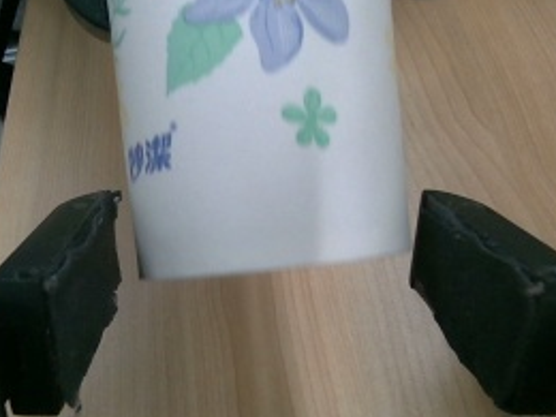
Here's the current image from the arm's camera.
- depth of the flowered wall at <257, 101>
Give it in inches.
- Roughly 3.8 in from the viewpoint.
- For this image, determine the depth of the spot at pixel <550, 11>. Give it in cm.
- 28.3 cm, roughly.
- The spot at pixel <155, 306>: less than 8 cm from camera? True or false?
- False
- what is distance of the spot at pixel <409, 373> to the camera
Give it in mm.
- Somewhere near 188 mm.
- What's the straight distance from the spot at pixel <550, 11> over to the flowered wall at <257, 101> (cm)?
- Roughly 26.2 cm.
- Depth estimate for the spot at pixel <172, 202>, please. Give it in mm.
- Roughly 103 mm.
